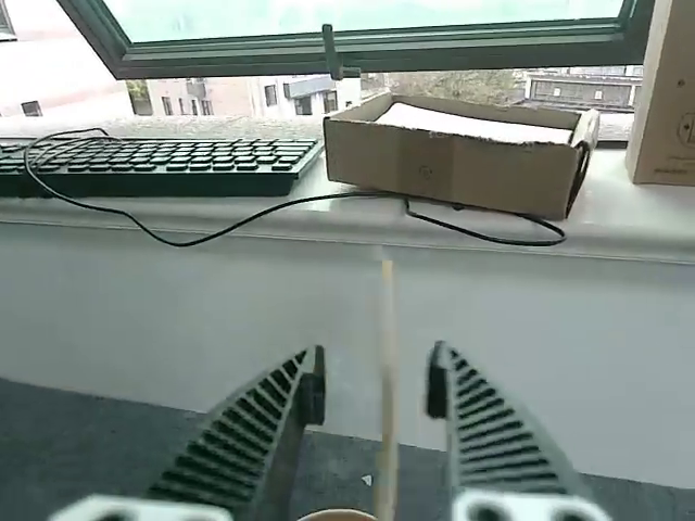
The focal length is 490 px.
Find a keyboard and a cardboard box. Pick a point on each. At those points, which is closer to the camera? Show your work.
Keyboard: pixel (152, 163), depth ≈ 44.6 cm
Cardboard box: pixel (456, 151), depth ≈ 34.3 cm
Depths: 34.3 < 44.6
Closer to the camera: cardboard box
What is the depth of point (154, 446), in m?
0.528
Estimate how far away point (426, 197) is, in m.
0.371
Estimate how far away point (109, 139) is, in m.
0.553
